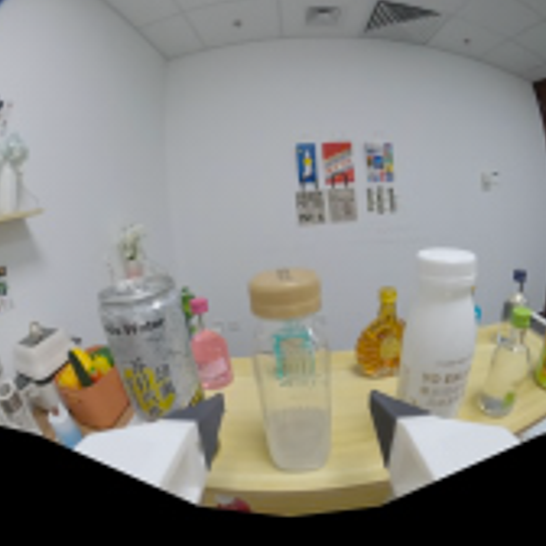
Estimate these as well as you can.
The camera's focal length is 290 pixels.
Q: Give an estimate of the distance between the tall white bottle at <446, 333> and the amber bottle at <385, 336>.
a) 6.7 centimetres b) 12.7 centimetres c) 45.2 centimetres d) 23.9 centimetres
A: b)
Q: Depth estimate for the amber bottle at <385, 336>, please.
a) 17.2 centimetres b) 26.2 centimetres
A: b)
Q: How far away does the tan lid at <287, 297> sit from the point where this was shot?
a) 6.6 centimetres b) 13.4 centimetres
A: b)
Q: What's the straight distance from the silver can at <144, 362> over to the tan lid at <287, 297>?
a) 9.3 centimetres b) 18.0 centimetres
A: a)
Q: Compute the depth of the small pink bottle at <212, 359> in camera coordinates.
a) 6.1 centimetres b) 13.1 centimetres c) 27.9 centimetres
A: c)
Q: Say the depth of the surface at <456, 183>.
a) 176.5 centimetres b) 327.2 centimetres
A: a)
